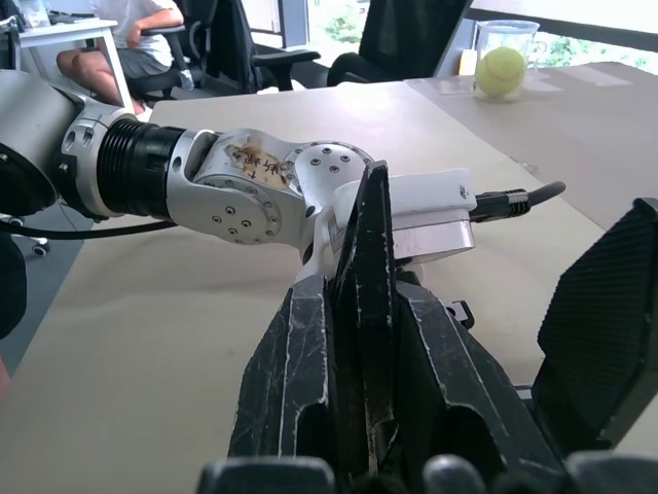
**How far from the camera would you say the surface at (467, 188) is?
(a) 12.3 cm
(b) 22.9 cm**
a

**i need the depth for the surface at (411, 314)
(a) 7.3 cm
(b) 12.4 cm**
a

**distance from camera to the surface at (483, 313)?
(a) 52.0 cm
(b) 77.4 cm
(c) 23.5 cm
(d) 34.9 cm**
c

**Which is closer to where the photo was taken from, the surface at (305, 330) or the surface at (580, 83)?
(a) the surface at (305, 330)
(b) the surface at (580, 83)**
a

